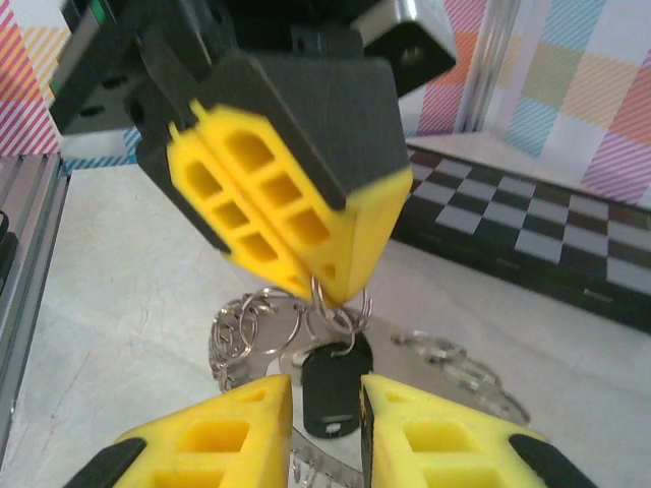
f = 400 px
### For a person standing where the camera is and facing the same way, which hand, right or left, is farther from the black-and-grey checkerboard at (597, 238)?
Left.

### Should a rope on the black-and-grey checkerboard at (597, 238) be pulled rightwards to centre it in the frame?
No.

